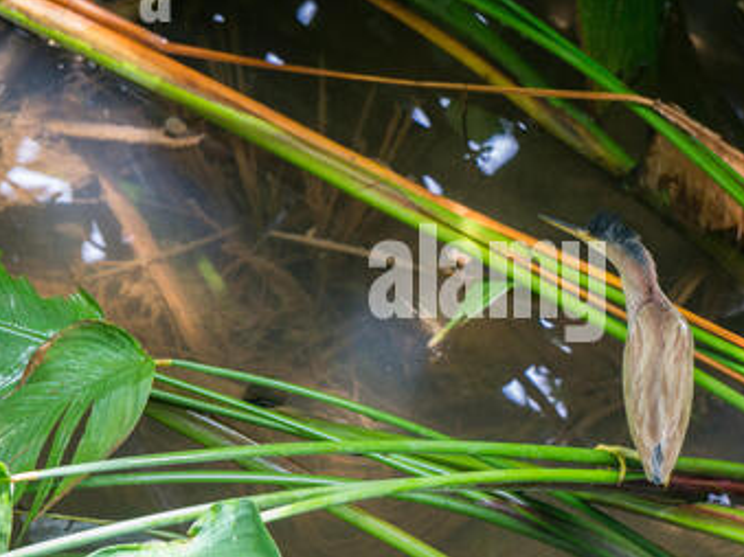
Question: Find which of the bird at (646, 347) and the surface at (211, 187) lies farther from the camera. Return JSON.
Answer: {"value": "surface at (211, 187)"}

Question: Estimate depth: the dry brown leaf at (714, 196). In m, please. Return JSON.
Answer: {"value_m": 1.48}

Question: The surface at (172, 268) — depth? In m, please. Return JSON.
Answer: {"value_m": 1.55}

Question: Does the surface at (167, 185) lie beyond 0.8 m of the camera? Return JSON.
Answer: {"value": true}

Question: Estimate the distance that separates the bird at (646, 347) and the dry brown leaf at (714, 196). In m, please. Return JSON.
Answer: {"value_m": 0.52}

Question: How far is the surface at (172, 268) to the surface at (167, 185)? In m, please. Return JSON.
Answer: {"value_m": 0.13}

